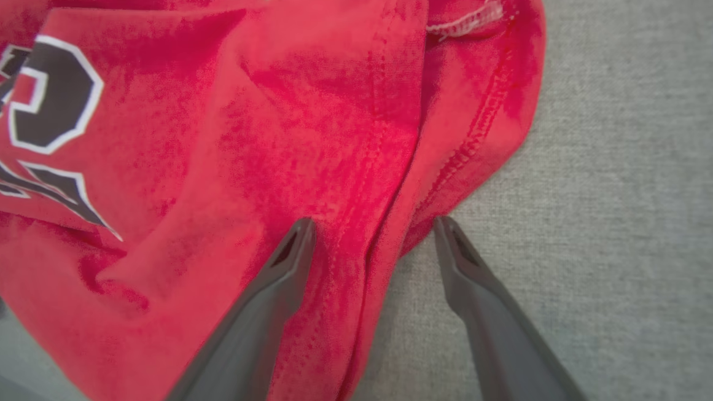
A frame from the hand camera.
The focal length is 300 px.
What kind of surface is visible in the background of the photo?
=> The surface is plain, grey, and has a woven, fabric-like texture.
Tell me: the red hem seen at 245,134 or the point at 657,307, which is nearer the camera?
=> The point at 657,307.
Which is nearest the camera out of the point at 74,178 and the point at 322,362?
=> The point at 322,362.
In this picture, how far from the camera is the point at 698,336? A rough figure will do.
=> 8 centimeters.
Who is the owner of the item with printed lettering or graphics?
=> The photo cannot show that.
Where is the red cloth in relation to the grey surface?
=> It is on the grey surface.
